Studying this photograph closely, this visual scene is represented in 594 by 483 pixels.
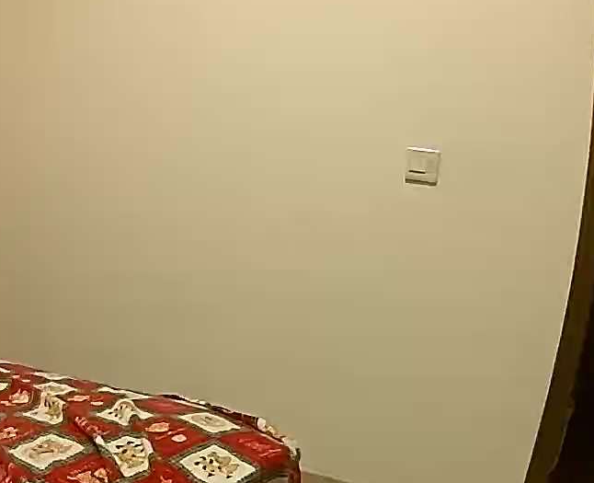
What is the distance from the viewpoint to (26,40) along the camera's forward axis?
6.323ft

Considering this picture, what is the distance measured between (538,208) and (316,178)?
60.8 cm

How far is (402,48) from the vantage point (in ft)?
5.01

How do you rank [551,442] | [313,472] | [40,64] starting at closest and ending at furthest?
[551,442] < [313,472] < [40,64]

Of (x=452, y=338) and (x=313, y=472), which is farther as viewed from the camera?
(x=313, y=472)

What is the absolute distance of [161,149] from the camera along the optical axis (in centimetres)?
174.8

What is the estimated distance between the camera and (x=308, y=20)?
1.61 m

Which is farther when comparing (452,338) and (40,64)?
(40,64)

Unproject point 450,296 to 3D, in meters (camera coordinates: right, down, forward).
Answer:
(0.412, 0.138, 1.491)

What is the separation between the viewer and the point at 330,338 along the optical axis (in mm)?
1590

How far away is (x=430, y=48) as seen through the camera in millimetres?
1502

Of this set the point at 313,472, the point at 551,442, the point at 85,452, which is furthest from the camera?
the point at 313,472

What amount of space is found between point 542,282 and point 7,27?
210.9 cm

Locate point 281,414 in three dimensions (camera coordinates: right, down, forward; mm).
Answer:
(-46, 516, 1638)

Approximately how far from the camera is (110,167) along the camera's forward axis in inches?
70.96

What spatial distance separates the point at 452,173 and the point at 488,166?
99 millimetres

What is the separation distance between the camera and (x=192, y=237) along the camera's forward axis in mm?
1715

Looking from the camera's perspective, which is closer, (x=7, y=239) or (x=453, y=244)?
(x=453, y=244)

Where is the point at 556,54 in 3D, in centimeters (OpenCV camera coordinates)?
(68.6, -56.0, 139.2)

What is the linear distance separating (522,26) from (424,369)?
102.1cm

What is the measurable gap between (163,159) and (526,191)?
1066mm

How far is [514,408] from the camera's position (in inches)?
56.57

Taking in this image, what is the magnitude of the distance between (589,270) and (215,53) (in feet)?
4.07
